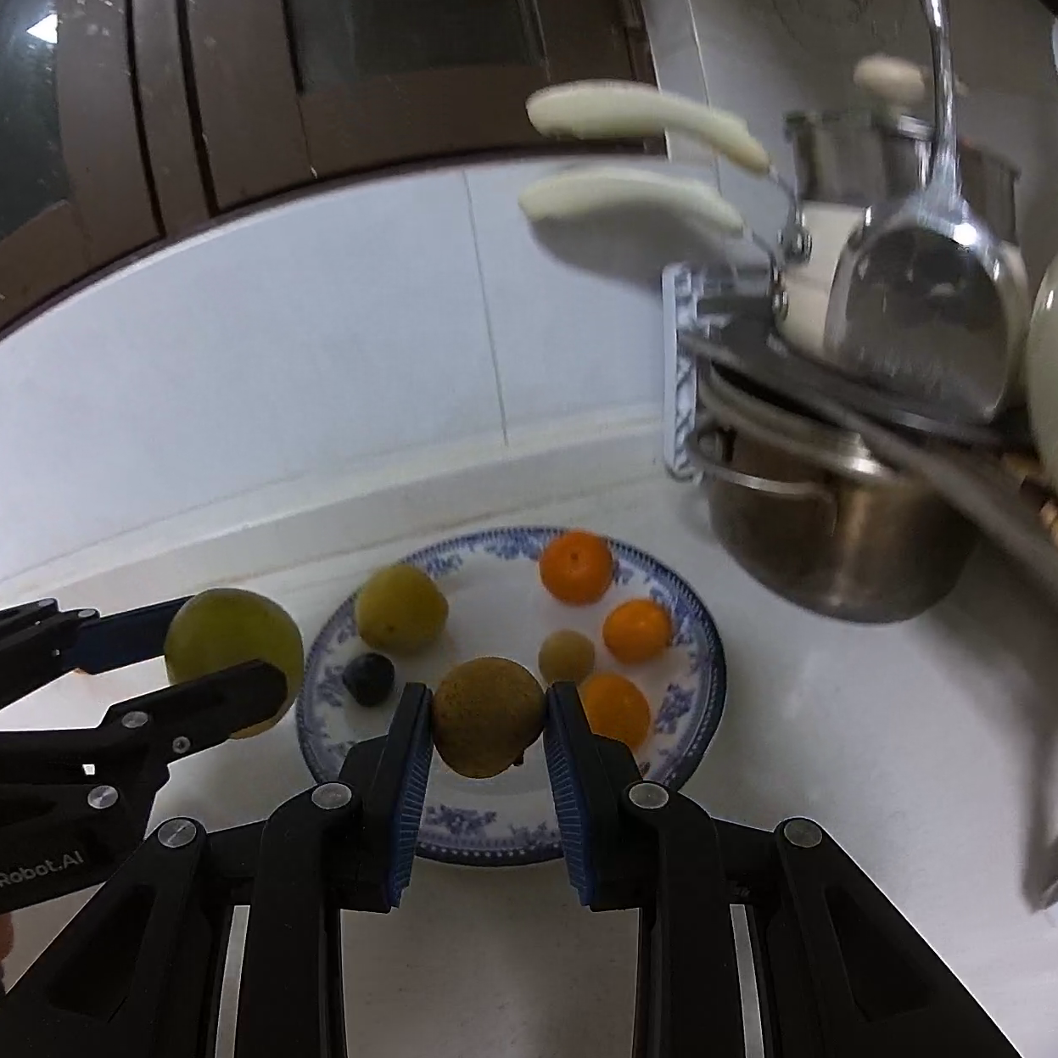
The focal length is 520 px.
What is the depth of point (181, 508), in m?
0.33
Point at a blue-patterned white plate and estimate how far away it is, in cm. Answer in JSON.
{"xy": [501, 820], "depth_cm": 18.7}
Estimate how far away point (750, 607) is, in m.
0.27
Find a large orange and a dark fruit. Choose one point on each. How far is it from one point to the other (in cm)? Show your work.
Large orange: pixel (576, 568), depth ≈ 27.2 cm
Dark fruit: pixel (369, 675), depth ≈ 24.3 cm
Gap across the image ≈ 11.5 cm
Depth gap = 27.2 − 24.3 = 2.9 cm
Straight-line distance = √(gap across the image² + depth gap²) = √(11.5² + 2.9²) = 11.9 cm
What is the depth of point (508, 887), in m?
0.17
